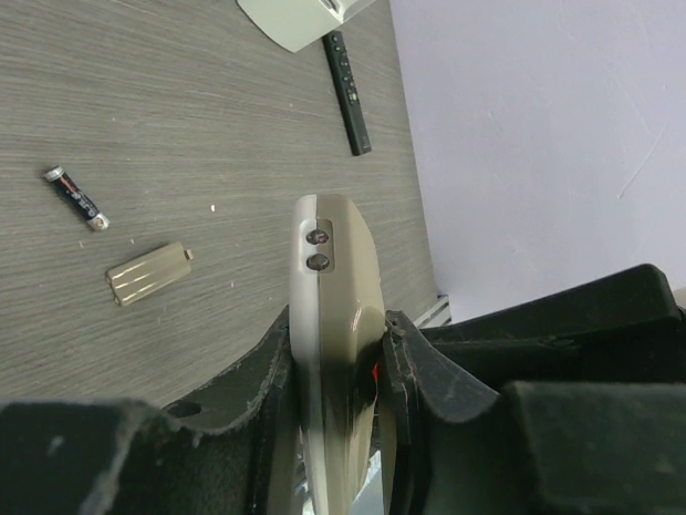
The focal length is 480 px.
**At what distance from the camera does the surface at x=530, y=288 appear, in meters? Return JSON.**
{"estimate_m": 0.802}

**At what distance from the camera does the surface at x=436, y=299 appear, in meters? Return JSON.**
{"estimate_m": 0.845}

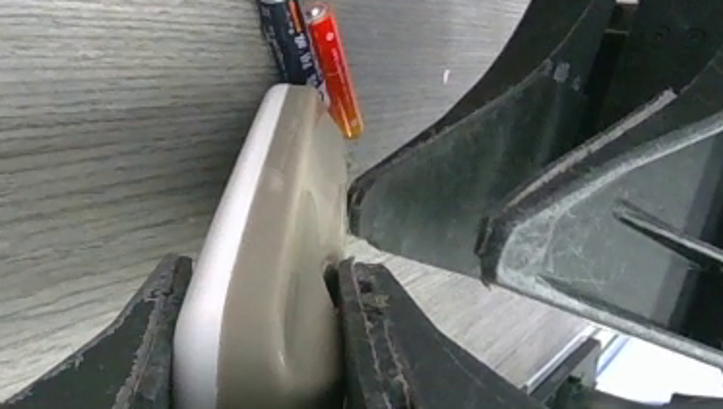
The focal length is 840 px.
**At what distance from the camera does the surface at x=237, y=113 appear, in meters? Return JSON.**
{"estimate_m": 0.208}

**At what distance from the camera does the surface at x=636, y=101 appear, in meters? Return JSON.**
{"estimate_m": 0.239}

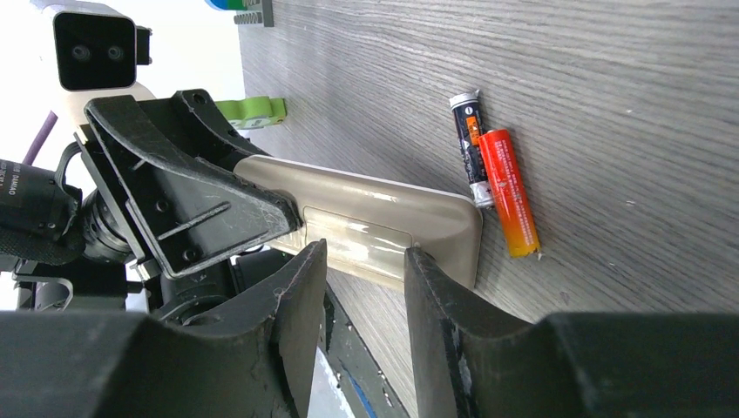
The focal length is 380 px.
**At what distance from the camera does the surface at x=583, y=55 appear, in meters? Return JSON.**
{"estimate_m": 0.101}

**At what distance from the camera does the surface at x=193, y=237 appear, in meters? Return JSON.**
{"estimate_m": 0.203}

